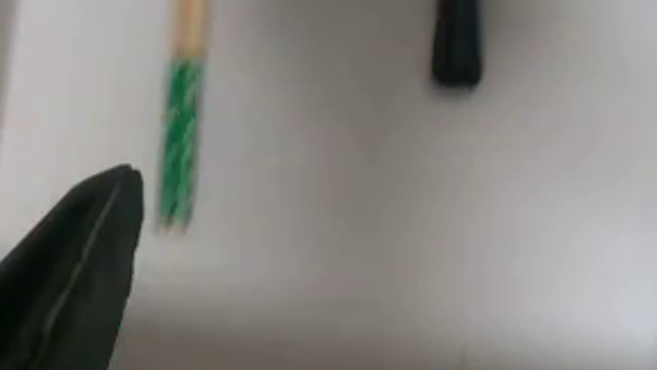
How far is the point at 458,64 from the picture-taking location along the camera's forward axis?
0.318 metres

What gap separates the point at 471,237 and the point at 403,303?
41 millimetres

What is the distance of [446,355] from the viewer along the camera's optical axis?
317 mm

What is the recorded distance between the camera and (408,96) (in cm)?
32.6

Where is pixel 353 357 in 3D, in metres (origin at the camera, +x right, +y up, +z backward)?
(0.012, -0.075, -0.322)

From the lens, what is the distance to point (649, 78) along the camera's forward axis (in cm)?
31.0

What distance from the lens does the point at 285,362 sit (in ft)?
1.069

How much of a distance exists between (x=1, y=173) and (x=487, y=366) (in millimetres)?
232

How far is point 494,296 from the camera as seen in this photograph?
31.5cm

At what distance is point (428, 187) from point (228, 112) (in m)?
0.095

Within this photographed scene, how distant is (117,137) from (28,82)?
0.151 ft

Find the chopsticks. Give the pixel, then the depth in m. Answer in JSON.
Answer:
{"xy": [192, 7], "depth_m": 0.335}

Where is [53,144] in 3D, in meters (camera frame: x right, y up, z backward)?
(-0.122, 0.018, -0.341)

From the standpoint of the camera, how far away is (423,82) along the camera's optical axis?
32.5 centimetres

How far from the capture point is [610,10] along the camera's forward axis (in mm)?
313
